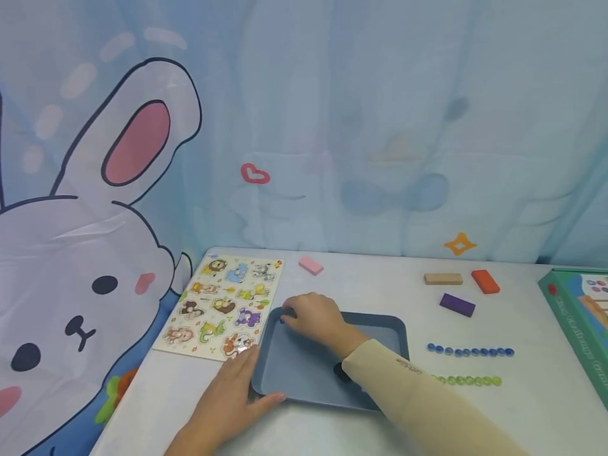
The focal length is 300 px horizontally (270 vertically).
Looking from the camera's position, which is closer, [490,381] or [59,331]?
[59,331]

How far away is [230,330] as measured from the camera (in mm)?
646

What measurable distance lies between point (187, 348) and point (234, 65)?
1.994 ft

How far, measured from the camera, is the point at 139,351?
606 millimetres

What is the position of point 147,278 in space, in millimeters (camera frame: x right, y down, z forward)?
(-314, 112, 591)

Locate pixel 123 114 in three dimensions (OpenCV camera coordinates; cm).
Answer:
(-28.3, -19.7, 45.9)

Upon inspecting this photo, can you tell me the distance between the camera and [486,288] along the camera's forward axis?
2.185ft

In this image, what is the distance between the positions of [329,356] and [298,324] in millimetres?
100

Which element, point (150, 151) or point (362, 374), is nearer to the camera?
point (362, 374)

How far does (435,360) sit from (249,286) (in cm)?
42.4

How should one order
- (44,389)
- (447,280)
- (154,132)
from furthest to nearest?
(447,280), (154,132), (44,389)

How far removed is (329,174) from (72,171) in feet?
1.46

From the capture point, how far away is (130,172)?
0.49 meters

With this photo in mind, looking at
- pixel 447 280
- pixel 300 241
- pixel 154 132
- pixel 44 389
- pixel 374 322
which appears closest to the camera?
pixel 44 389

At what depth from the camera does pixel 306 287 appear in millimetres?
716

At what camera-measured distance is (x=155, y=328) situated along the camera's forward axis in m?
0.64

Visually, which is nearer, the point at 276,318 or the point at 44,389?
the point at 44,389

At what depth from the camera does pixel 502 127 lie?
0.50 m

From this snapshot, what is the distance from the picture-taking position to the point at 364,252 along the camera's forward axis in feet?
2.57

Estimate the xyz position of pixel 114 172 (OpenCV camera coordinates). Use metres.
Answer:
(-0.304, -0.099, 0.470)

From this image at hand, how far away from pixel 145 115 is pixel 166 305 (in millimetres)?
450

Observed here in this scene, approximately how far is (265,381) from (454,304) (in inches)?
16.25

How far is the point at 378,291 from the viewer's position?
0.68 meters
